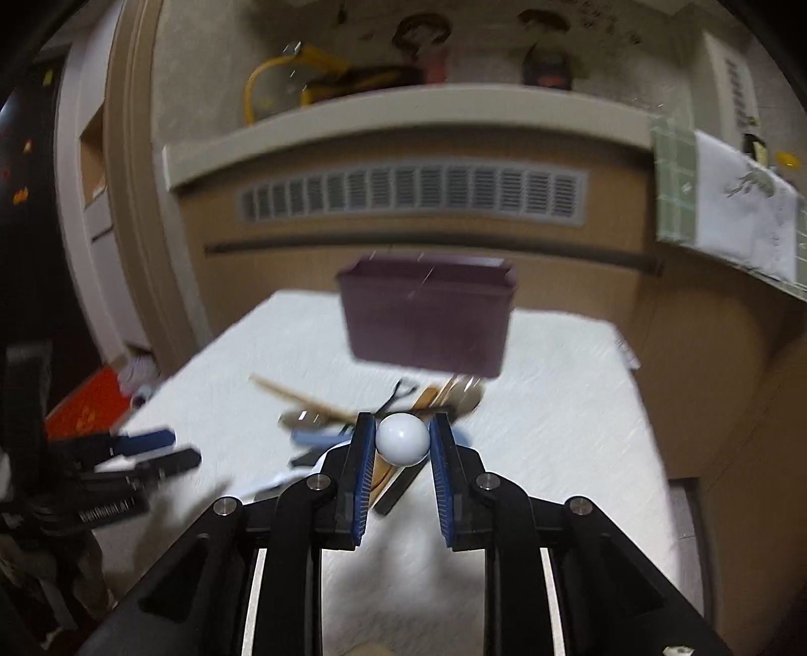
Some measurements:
What is the distance between the camera and the grey vent near (536, 192)? [cm] Use a full sentence.
Seen from the camera, the grey vent near (536, 192) lies at a depth of 35.7 cm.
Can you tell how far the purple bin is from the camera? [cm] Use a full sentence.
The camera sees the purple bin at a depth of 29.8 cm.
In the real world, how wide is the purple bin? [cm] Use a full sentence.
To fit around the purple bin, the fingers should spread 17.4 cm.
